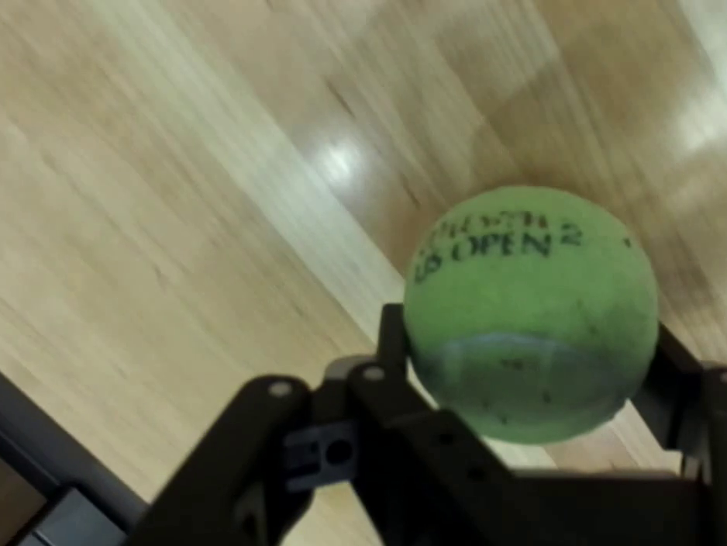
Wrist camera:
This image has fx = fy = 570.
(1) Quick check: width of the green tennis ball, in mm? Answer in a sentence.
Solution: To fit around the green tennis ball, the fingers should spread 58mm.
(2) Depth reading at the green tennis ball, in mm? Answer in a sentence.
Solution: The camera is separated from the green tennis ball by 117mm.
